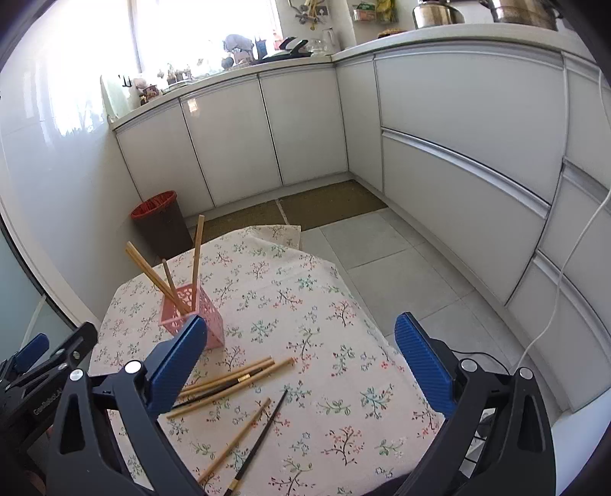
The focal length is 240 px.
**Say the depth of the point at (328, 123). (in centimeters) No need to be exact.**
approximately 113 centimeters

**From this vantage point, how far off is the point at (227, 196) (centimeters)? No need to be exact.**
approximately 124 centimeters

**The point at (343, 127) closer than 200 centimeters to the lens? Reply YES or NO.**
YES

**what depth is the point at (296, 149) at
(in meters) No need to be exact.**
approximately 1.19 meters

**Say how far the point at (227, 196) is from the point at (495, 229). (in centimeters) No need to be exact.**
approximately 124 centimeters

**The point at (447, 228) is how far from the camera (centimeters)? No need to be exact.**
approximately 67 centimeters

